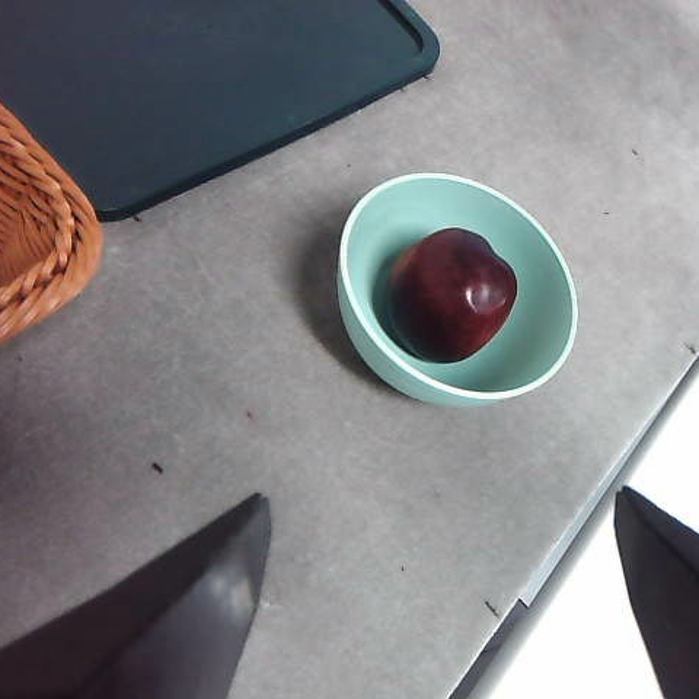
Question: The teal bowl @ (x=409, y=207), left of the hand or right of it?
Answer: Left

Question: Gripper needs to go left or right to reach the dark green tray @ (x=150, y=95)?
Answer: Left

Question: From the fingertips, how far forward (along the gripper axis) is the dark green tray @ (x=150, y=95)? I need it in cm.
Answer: 26.3 centimetres

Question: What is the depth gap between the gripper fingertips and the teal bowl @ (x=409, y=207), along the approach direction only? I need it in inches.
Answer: 9.7 inches

